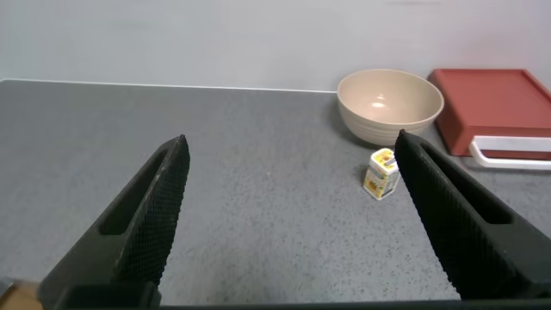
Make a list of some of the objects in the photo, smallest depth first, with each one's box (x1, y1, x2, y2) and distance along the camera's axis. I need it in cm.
small yellow white box: [363, 148, 399, 201]; 44.8 cm
red box with white handle: [429, 69, 551, 170]; 50.6 cm
beige bowl: [337, 70, 443, 146]; 62.7 cm

